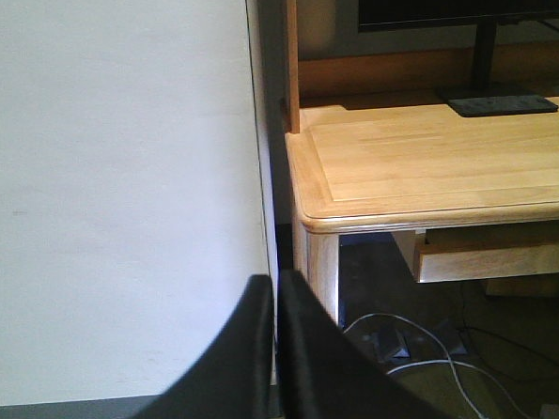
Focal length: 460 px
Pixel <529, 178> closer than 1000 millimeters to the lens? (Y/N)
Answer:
Y
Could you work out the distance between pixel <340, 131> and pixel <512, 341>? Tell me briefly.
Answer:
Approximately 902 millimeters.
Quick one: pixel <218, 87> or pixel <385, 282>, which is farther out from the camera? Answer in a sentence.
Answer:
It would be pixel <385, 282>.
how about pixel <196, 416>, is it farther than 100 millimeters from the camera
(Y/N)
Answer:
N
